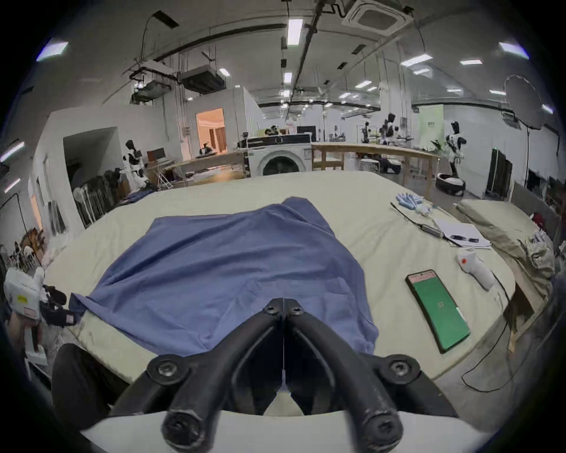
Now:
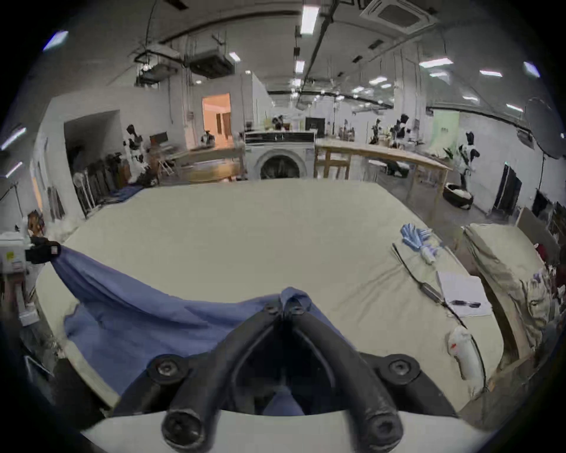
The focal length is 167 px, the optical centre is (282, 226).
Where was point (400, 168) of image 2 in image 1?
[392, 165]
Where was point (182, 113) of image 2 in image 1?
[178, 128]
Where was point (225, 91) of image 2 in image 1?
[217, 106]
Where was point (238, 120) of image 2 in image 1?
[233, 133]
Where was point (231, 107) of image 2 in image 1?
[224, 121]
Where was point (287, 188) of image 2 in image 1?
[292, 178]
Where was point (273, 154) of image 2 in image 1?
[273, 155]
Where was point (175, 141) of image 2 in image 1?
[172, 156]
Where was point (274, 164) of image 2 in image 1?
[273, 167]
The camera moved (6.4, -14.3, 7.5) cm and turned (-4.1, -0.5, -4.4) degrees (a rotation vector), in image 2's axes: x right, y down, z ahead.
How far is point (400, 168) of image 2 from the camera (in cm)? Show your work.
In image 1: (392, 165)
Lens distortion: too large to triangulate
Estimated depth ≈ 316.0 cm
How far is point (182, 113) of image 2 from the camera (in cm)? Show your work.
In image 1: (178, 128)
Lens distortion: too large to triangulate
Estimated depth ≈ 417.6 cm
